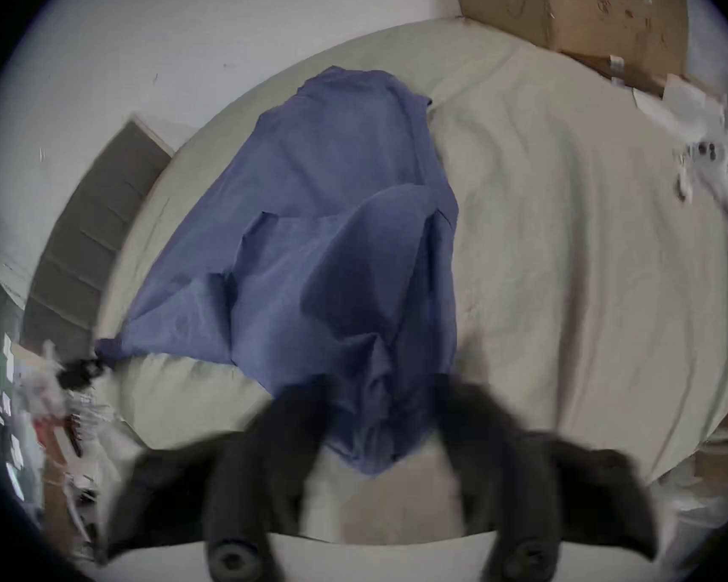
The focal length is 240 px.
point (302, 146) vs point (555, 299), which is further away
point (302, 146)
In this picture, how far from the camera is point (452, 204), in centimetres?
15.5
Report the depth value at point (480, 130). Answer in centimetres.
17.3
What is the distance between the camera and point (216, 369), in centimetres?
18.1
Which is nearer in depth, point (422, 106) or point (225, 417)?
point (225, 417)
